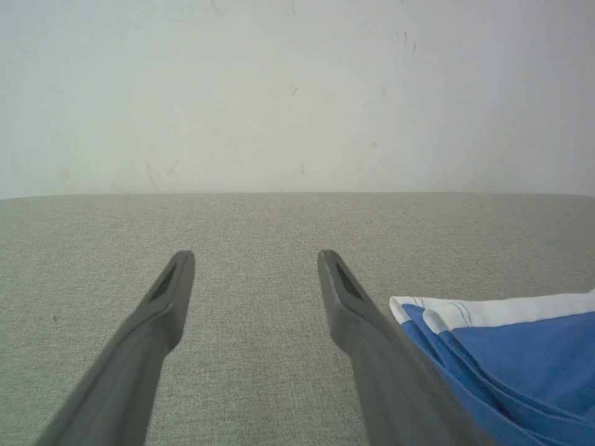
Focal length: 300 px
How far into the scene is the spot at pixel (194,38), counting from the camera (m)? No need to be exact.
0.42 meters.
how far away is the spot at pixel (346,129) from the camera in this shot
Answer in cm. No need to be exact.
It's roughly 54 centimeters from the lens.
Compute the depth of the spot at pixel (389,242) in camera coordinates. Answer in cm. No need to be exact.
I'd say 33 centimeters.
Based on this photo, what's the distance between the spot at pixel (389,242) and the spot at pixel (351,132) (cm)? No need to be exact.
Looks like 28 centimeters.
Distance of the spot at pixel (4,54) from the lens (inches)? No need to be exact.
The depth is 15 inches.
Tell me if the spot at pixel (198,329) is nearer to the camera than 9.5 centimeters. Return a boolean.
False
